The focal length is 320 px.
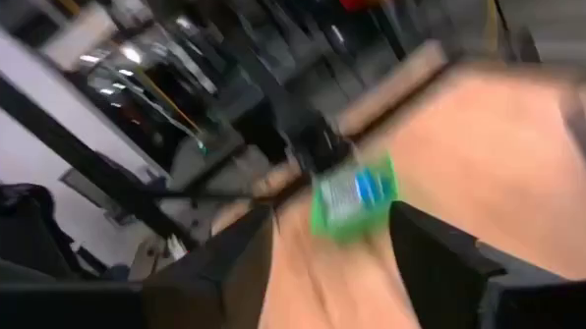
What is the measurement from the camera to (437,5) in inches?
125.78

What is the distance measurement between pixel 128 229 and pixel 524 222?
11.496 ft

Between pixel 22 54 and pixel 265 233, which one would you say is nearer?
pixel 265 233

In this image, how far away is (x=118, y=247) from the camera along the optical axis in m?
2.97

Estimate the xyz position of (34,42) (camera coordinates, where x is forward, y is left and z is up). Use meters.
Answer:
(3.031, 2.408, 1.140)

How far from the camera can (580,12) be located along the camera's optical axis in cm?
180.9

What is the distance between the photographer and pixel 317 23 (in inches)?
130.03

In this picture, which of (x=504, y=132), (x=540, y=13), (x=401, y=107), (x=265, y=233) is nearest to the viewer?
(x=265, y=233)

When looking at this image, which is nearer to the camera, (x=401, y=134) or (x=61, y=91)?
(x=401, y=134)

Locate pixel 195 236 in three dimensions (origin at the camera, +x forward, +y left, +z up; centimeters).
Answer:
(71.8, 21.6, -15.9)

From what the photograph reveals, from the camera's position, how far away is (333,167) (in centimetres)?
68.8

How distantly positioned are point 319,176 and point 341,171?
13.4 centimetres

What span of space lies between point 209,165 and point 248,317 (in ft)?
3.58

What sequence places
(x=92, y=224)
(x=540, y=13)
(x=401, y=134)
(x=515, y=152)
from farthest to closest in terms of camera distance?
(x=92, y=224)
(x=540, y=13)
(x=401, y=134)
(x=515, y=152)

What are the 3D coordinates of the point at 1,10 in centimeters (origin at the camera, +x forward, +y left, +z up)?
(288.2, 256.8, 136.2)

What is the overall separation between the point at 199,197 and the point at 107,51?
326.7cm

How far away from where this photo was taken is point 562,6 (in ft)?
6.42

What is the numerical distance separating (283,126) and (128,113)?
334.4 centimetres

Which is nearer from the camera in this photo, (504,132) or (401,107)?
(504,132)

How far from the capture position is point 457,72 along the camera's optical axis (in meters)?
0.64

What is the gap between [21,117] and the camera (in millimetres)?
547

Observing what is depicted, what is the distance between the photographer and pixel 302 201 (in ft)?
2.19

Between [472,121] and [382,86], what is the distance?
1.024 ft
